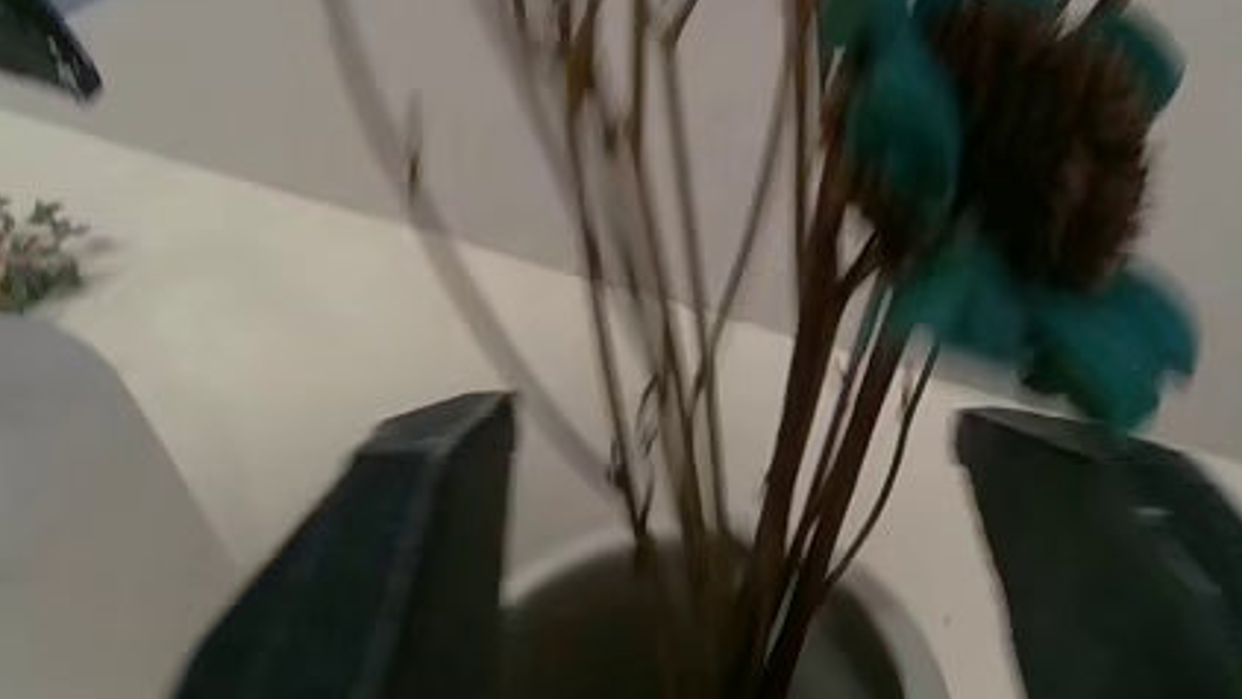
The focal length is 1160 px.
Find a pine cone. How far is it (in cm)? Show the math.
Position in the image: (1058, 118)
Endpoints: (1033, 14), (1068, 285)
Size in pixels = √((1068 - 1033)² + (285 - 14)²) = 273 px
True size ≈ 2.3 cm
Distance = focal length · true size / size in pixels = 1160 · 2.3 / 273 = 9.8 cm
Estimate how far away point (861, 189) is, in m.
0.098
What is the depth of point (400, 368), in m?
0.412
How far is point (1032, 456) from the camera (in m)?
0.097
